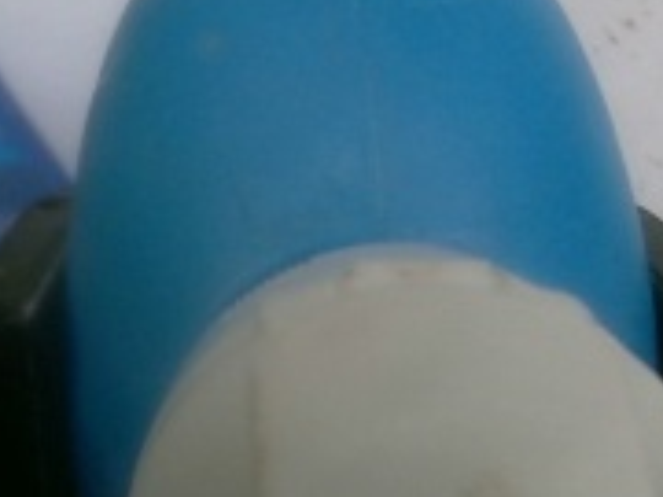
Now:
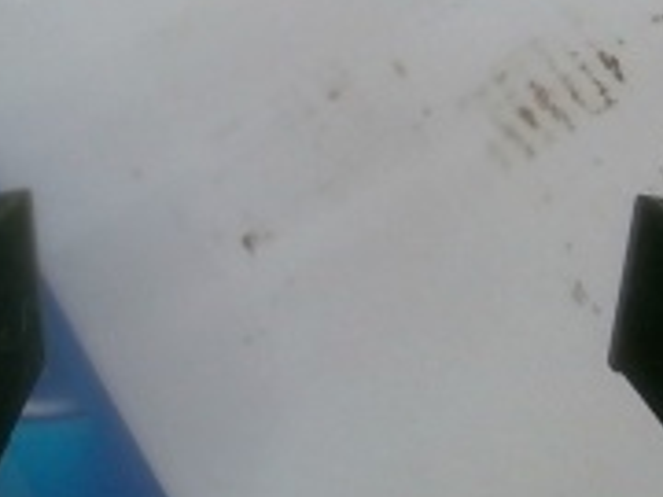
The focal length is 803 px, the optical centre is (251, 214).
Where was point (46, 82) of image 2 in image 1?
[49, 3]
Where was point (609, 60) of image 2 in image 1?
out of view
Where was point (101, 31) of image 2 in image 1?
out of view
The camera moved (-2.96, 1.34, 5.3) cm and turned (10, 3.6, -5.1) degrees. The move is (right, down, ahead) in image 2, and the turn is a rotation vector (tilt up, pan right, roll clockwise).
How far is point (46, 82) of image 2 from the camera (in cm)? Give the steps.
Match in image 1: (49, 3)
Lens distortion: small
With the camera's turn undone = (49, 3) rotated by (-10, -3.6, 5.1) degrees = (15, 126)
Parallax in y = 126 - 82 = 44 px
Pixels from centre = 126 - 214 = -88 px
Depth = (focal length × move down - pixels from centre × move ahead) / parallax = (803 × 1.34 - (-88) × 5.3) / 44 = (1076.02 - (-466.4)) / 44 = 1542.42 / 44 = 35.1 cm
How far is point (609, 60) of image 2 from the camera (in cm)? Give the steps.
Match in image 1: out of view, so can't triangulate
Estimated depth ≈ 35.5 cm
